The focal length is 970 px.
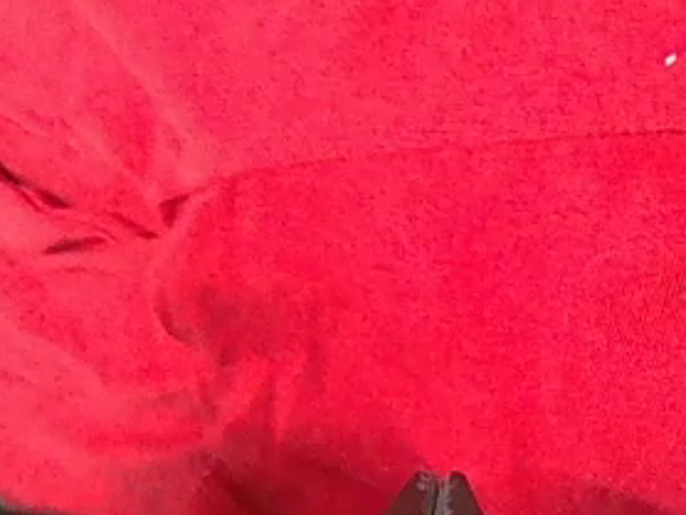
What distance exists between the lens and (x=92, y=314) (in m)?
0.28

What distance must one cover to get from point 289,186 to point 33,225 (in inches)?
4.31

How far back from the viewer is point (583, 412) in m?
0.17

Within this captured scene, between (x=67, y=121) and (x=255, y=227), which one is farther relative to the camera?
(x=67, y=121)

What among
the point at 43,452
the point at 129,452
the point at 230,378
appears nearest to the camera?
the point at 230,378

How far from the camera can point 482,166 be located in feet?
0.59

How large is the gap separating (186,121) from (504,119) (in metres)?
0.09

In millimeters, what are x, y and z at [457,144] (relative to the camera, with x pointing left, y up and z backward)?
(-22, 21, -183)

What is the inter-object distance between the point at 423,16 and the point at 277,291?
0.07 m

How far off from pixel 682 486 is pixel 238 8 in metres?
0.13

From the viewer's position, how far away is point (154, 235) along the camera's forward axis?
0.844 feet

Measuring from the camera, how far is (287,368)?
0.750 ft

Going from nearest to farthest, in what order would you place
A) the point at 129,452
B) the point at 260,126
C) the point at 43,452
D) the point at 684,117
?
the point at 684,117 < the point at 260,126 < the point at 129,452 < the point at 43,452

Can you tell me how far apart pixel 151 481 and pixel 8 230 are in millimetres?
86

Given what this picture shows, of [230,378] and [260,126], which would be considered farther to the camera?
[230,378]

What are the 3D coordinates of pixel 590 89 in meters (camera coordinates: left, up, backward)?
(-0.041, 0.028, -0.161)

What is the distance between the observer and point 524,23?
168 mm

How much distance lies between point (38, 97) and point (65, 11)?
1.09 inches

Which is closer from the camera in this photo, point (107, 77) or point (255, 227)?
point (255, 227)

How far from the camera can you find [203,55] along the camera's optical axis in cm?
22.5

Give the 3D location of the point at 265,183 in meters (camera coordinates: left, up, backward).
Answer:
(0.016, 0.016, -0.221)

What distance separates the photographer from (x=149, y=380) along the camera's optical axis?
10.66 inches

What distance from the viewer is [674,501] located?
16.1 cm
